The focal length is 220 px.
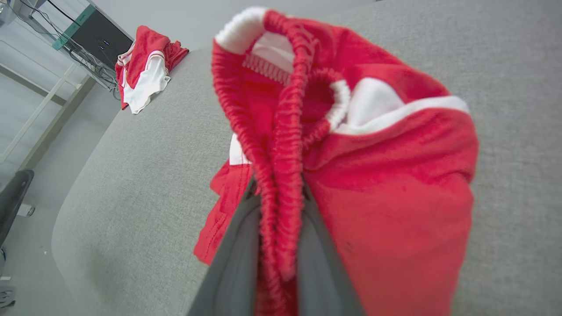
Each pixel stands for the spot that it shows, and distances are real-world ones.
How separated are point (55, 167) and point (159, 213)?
2.645 m

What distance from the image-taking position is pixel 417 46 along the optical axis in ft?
0.622

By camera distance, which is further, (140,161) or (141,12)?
(141,12)

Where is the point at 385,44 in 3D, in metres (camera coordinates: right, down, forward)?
(0.104, -0.109, 0.208)

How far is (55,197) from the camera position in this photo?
1.607 metres

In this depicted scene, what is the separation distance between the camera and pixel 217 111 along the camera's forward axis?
10.90 inches

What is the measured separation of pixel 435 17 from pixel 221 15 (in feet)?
2.149

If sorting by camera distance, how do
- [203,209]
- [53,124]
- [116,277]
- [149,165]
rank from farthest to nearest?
[53,124] → [149,165] → [116,277] → [203,209]

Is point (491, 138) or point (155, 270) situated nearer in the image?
point (491, 138)

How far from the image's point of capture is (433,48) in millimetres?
181

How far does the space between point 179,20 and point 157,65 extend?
457mm

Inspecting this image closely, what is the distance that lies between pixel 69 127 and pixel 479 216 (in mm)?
3258

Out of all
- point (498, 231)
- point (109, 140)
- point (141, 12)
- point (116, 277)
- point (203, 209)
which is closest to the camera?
point (498, 231)

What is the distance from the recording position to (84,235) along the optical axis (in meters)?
0.312

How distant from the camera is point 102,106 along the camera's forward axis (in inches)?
79.09

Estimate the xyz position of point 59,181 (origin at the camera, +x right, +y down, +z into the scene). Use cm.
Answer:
(-184.4, 20.9, 173.2)

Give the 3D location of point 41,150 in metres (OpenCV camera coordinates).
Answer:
(-2.679, -0.060, 2.295)

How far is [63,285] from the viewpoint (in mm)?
300

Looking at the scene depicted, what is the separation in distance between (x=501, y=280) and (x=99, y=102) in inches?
112.94

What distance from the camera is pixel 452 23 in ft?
0.613

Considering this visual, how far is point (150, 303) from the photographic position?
0.200 meters

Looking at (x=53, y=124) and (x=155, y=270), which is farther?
(x=53, y=124)

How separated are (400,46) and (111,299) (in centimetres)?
40.2
